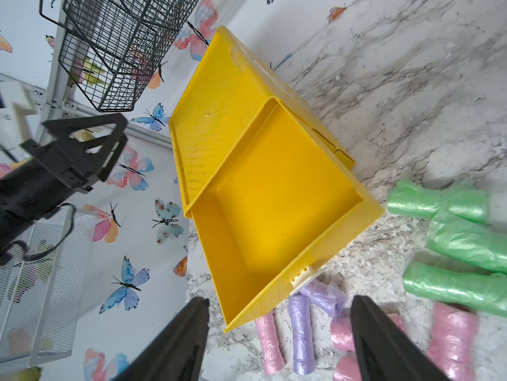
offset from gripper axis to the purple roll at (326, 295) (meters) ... right by 0.079 / down by 0.196
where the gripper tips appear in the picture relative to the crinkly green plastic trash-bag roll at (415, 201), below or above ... below
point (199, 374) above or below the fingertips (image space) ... below
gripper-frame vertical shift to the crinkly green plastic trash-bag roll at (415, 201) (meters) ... down by 0.050
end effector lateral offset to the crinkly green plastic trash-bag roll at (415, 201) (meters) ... right by 0.182
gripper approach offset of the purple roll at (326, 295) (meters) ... 0.164
